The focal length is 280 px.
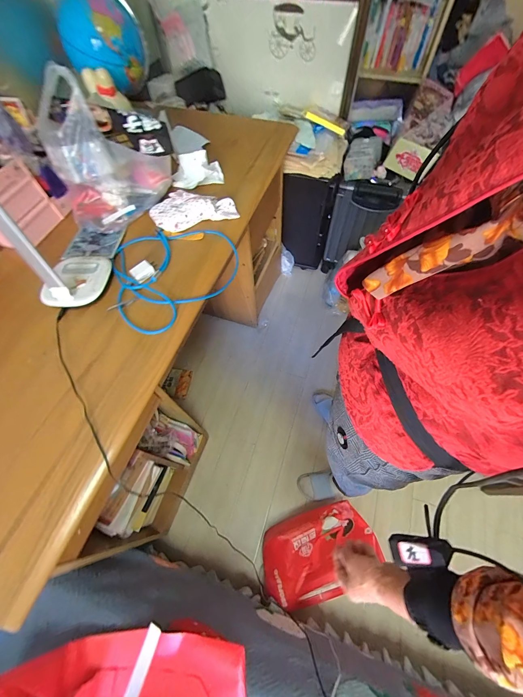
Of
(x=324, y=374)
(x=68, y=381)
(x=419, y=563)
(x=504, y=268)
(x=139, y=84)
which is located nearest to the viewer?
(x=504, y=268)

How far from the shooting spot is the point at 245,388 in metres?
1.361

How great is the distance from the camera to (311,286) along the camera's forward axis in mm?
1619

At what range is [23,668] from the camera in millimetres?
468

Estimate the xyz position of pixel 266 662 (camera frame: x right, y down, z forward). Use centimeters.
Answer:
(1.0, 67.2, 60.2)

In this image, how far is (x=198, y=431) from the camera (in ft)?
3.625

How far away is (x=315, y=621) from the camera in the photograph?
87.2cm

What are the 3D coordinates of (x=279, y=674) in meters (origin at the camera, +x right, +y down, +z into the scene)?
(0.037, 0.678, 0.585)

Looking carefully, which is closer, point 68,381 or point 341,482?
point 68,381

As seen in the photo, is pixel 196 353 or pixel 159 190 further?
pixel 196 353

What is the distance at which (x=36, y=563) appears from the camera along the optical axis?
0.418 m

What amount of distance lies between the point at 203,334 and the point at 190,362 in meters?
0.156

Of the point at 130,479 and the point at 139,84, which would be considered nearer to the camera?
the point at 130,479

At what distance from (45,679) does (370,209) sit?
1645mm

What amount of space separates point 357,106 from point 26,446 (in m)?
1.747

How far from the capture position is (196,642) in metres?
0.542

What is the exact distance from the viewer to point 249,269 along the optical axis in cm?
113.8

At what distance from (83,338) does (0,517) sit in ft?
1.073

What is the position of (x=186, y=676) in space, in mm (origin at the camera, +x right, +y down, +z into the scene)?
(-140, 617, 529)

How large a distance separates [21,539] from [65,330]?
37.5 cm

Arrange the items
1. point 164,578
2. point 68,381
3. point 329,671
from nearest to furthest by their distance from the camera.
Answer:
1. point 68,381
2. point 329,671
3. point 164,578

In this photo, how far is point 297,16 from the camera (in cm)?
106.7

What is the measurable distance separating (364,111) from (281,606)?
2.023 m
